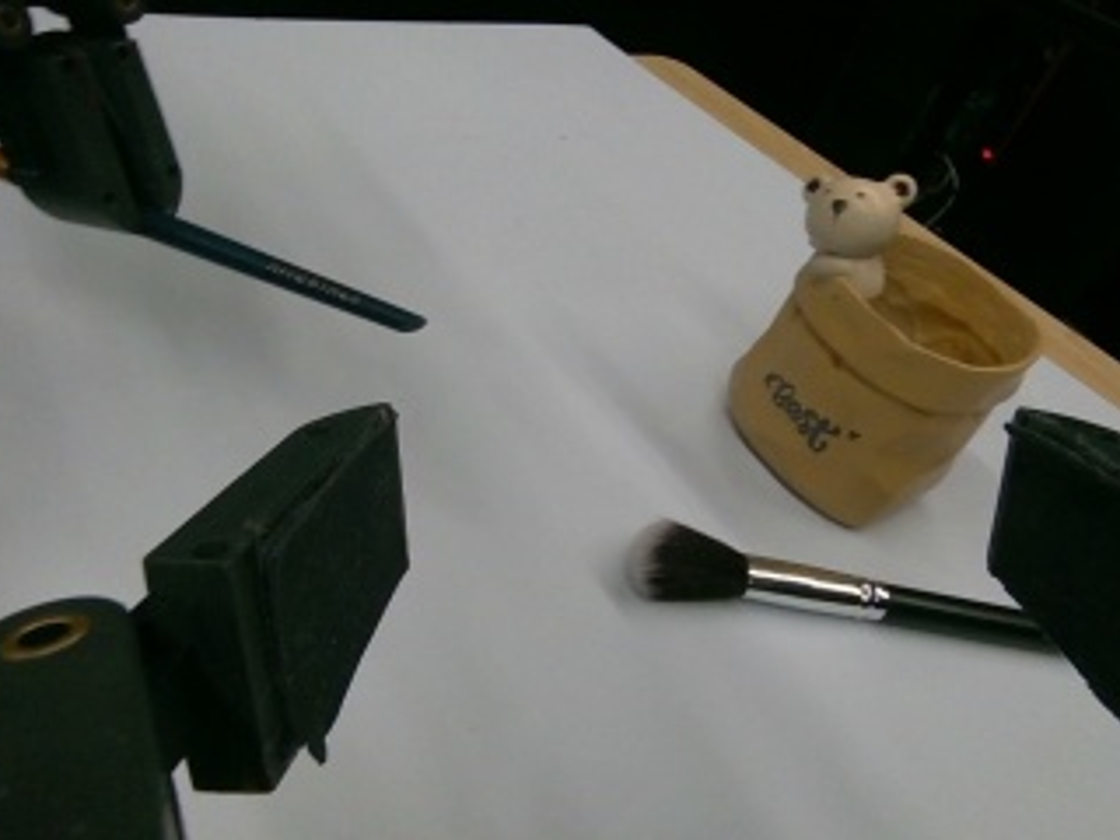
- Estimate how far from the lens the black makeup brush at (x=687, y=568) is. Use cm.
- 21.7 cm
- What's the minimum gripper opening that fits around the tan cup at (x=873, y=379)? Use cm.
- 7.1 cm
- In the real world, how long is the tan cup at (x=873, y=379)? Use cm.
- 10.0 cm
